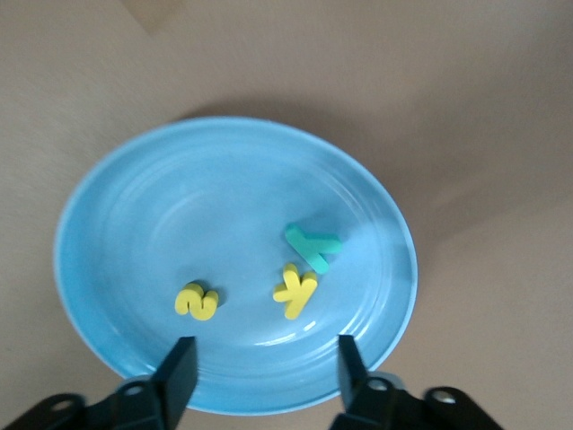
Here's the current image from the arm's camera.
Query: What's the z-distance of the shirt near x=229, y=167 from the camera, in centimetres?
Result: shirt not visible
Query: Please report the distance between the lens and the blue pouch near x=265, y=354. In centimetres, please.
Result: not visible
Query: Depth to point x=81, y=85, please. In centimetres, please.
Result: 17.0 cm
